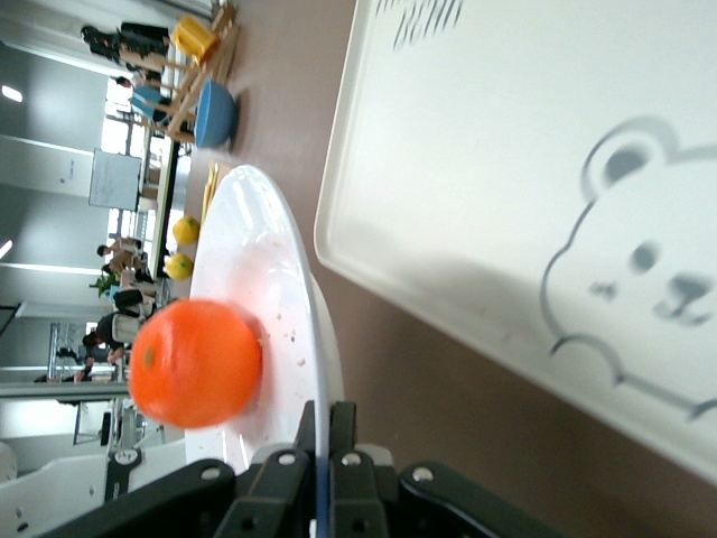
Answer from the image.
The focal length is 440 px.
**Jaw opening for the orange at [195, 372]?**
Approximately 2.8in.

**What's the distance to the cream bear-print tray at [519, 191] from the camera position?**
Maybe 8.4in.

